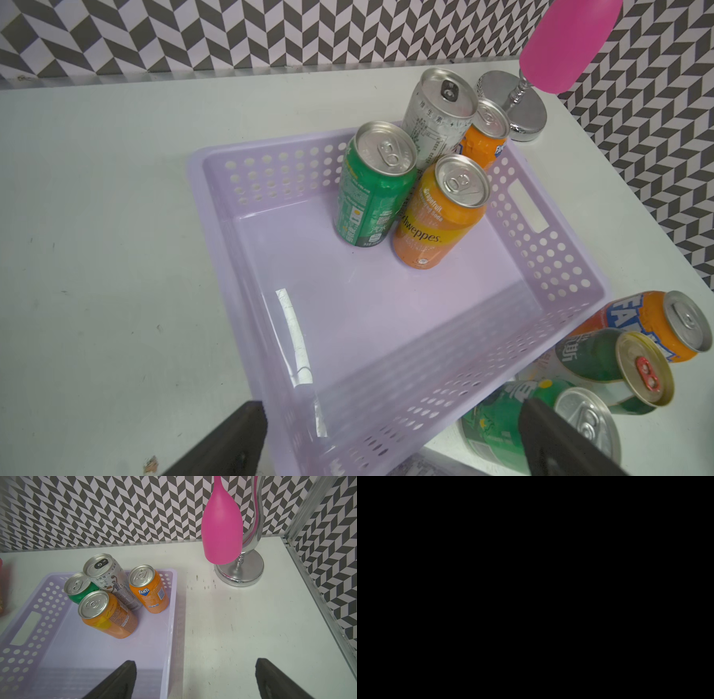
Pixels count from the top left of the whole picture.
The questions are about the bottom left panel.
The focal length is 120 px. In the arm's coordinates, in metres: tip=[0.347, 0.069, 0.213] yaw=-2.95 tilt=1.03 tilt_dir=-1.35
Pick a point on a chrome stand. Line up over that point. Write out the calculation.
Chrome stand: pixel (239, 572)
Spot straight below the gripper: (194, 673)
Offset right in the image ≈ 0.138 m
Offset up in the image ≈ 0.234 m
Image right, in the arm's axes = (cos(yaw), sin(yaw)) = (cos(-2.95), sin(-2.95)) = (-0.982, -0.190)
Image up, in the arm's axes = (-sin(yaw), cos(yaw)) = (0.190, -0.982)
Move = offset right × image right + offset up × image up = 0.138 × (-0.982, -0.190) + 0.234 × (0.190, -0.982) = (-0.091, -0.256) m
Goal = tip + move = (0.347, 0.069) + (-0.091, -0.256) = (0.256, -0.187) m
Length of the move = √((-0.091)² + (-0.256)²) = 0.272 m
Lined up before moving (within 0.02 m)? 0.272 ≥ 0.02, so no
